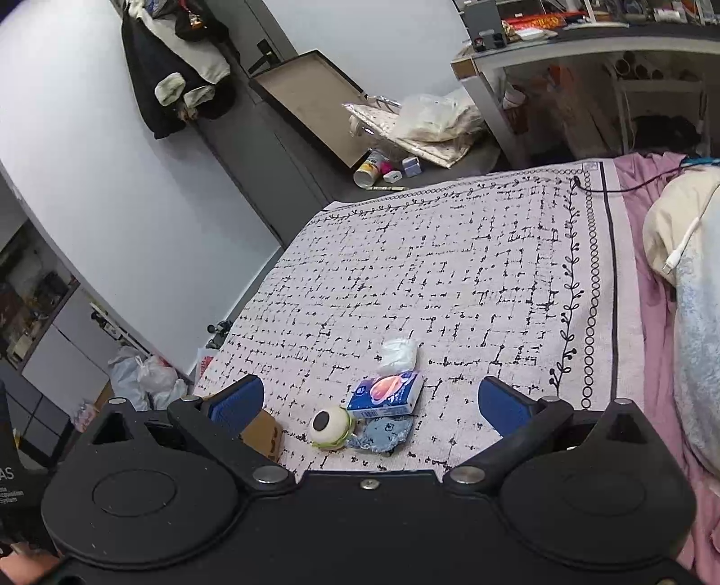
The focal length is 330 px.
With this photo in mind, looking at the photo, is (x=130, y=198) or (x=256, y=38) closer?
(x=256, y=38)

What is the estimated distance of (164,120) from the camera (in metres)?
1.124

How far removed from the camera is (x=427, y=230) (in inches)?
21.54

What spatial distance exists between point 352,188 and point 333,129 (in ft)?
0.607

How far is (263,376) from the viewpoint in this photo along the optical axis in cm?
51.5

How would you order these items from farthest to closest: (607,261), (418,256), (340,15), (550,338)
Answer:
(340,15)
(418,256)
(607,261)
(550,338)

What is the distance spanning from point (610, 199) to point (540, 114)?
0.458m

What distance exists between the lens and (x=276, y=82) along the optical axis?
80.2 cm

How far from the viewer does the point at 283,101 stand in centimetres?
79.9

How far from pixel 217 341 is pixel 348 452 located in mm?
1306

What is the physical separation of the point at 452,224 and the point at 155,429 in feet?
1.691

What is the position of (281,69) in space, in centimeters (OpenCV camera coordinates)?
(-27.0, -69.0, 82.8)

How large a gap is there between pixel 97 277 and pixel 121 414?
1.474 m

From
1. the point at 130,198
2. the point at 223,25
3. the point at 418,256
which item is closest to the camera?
the point at 418,256

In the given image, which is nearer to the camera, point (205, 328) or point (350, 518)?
point (350, 518)

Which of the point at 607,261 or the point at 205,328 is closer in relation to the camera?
the point at 607,261

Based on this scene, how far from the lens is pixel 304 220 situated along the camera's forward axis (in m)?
1.663

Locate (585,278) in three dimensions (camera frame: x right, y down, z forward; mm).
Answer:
(242, -21, 323)

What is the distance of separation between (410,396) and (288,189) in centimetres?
143.0

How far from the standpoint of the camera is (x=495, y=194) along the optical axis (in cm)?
50.6

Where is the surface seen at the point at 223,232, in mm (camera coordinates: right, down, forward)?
(-748, -332, 1590)

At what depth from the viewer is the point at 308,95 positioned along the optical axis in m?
0.867

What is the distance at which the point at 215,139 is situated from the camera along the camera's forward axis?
56.37 inches
